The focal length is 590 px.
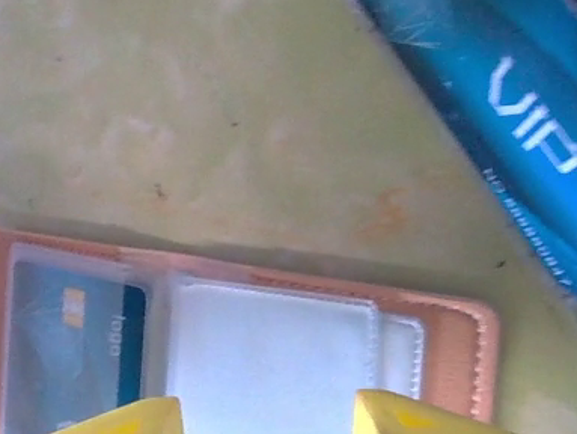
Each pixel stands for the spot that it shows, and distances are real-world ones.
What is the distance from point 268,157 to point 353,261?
0.112ft

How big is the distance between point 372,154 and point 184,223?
57mm

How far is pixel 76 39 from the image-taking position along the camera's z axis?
17.8 centimetres

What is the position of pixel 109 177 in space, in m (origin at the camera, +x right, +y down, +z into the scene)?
(-0.054, -0.012, 0.174)

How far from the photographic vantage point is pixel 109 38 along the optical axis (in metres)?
0.173

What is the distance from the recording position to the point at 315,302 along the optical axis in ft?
0.474

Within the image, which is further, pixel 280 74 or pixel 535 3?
pixel 280 74

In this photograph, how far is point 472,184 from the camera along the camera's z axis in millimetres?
130

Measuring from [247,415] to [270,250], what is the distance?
1.63 inches

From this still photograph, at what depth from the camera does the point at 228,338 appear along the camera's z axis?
0.150 m

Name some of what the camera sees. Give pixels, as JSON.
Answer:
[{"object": "wider clear pocket", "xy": [274, 372]}]

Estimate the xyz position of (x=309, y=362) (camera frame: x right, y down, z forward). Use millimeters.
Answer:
(5, 34, 142)

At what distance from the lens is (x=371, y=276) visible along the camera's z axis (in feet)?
0.462

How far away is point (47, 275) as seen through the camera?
0.573ft

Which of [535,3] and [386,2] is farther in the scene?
[386,2]

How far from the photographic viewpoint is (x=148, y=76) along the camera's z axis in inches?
6.57

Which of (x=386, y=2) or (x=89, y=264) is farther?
(x=89, y=264)

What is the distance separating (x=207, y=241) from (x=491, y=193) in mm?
74
